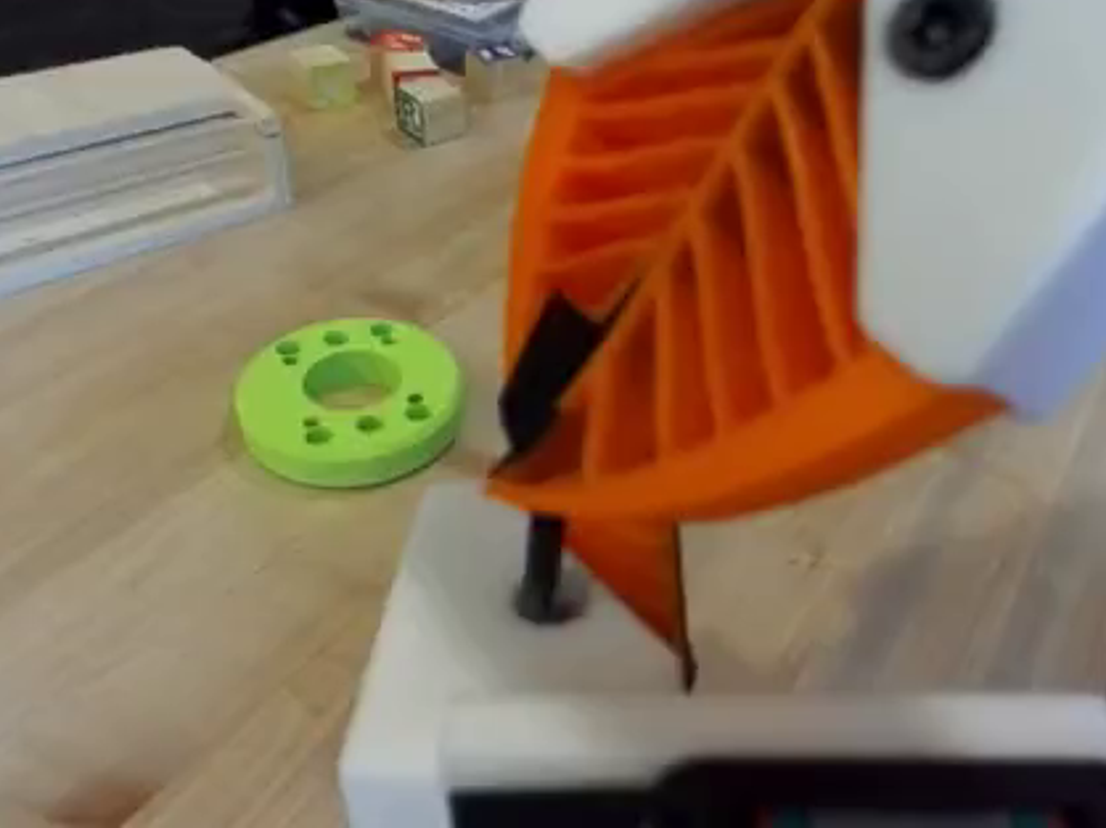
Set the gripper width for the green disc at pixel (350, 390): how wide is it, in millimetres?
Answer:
Something like 86 mm.
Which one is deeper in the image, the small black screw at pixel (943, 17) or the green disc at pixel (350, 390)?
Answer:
The green disc, I'd say.
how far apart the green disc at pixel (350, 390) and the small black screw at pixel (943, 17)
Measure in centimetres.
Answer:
35.0 cm or so.
